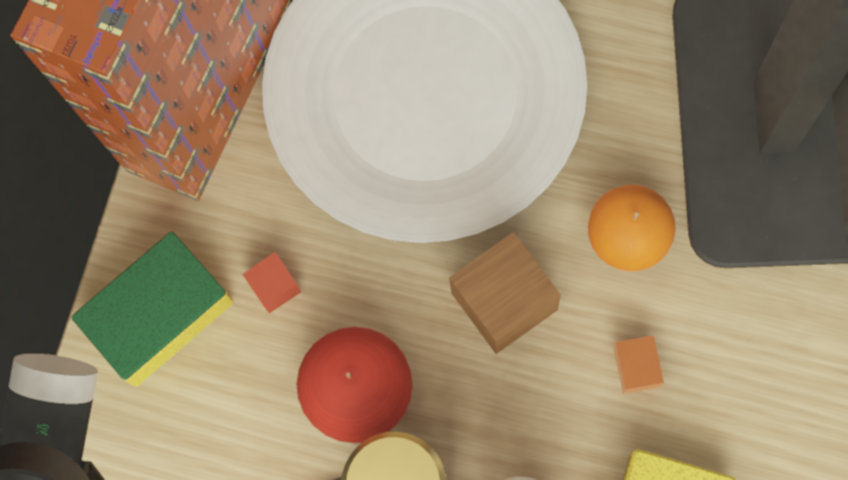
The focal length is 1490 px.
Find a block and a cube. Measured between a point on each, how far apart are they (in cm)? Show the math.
Block: pixel (638, 364), depth ≈ 103.2 cm
Cube: pixel (504, 293), depth ≈ 101.5 cm
Gap across the image ≈ 10.6 cm
Depth gap = 103.2 - 101.5 = 1.7 cm
Total distance = √(gap across the image² + depth gap²) = √(10.6² + 1.7²) = 10.7 cm
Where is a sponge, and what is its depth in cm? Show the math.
Pixel: (152, 310)
Opposite edges: (101, 353), (202, 266)
Size in the image = √((202 - 101)² + (353 - 266)²) = 133 px
Real size ≈ 9.3 cm
Distance from the camera = focal length · real size / size in the image = 1490 · 9.3 / 133 = 104.2 cm
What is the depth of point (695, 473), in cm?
99.7
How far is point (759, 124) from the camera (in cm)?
107.2
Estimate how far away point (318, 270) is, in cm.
108.1
